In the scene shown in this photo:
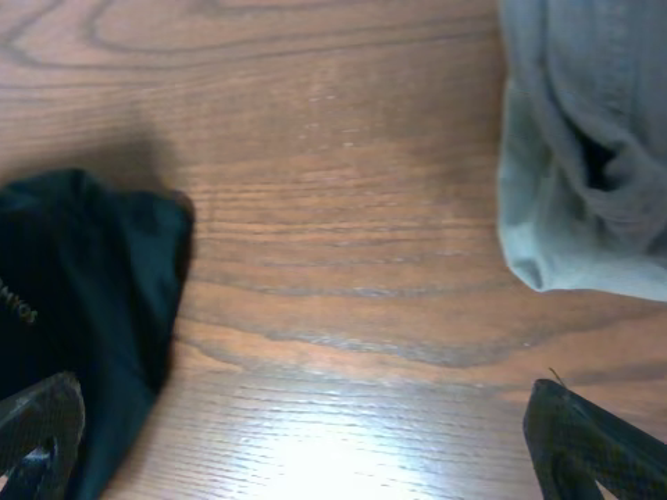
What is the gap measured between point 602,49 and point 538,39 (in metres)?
0.023

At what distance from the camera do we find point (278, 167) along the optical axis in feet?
0.899

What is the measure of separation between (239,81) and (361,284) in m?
0.155

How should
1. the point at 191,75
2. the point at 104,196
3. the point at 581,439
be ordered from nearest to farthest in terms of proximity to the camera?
the point at 581,439 < the point at 104,196 < the point at 191,75

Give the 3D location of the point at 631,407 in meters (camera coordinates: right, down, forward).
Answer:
(0.133, 0.070, 0.209)

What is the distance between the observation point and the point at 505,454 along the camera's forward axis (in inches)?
8.70

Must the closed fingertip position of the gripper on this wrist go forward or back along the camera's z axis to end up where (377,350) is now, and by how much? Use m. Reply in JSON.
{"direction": "forward", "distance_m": 0.150}

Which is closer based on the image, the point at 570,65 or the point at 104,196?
the point at 570,65

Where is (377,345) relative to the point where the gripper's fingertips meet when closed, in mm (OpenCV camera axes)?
(30, 17, 150)

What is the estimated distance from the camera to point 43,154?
334 mm

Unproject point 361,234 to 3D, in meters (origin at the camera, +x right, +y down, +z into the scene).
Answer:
(0.015, -0.009, 0.254)

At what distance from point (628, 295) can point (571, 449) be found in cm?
14.4

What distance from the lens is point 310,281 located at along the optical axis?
0.853 ft

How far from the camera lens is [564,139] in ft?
0.548

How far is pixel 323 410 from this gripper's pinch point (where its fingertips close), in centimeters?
16.3

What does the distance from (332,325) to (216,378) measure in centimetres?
8.1

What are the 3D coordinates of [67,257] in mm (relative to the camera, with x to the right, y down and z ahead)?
(-150, 4, 244)

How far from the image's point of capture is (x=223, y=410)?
0.266 m

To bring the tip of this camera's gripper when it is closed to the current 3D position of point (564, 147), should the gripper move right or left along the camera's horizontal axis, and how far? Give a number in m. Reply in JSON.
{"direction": "right", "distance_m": 0.089}

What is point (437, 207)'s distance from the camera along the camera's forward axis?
0.801 ft

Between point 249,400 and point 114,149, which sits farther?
point 114,149

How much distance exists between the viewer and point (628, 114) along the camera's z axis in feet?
0.566

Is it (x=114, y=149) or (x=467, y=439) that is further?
(x=114, y=149)

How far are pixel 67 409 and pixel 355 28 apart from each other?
0.837 ft

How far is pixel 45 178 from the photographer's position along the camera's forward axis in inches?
10.86

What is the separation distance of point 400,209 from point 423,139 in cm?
4.0

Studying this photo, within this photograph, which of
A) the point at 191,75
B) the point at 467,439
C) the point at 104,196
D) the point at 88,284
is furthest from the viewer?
the point at 191,75
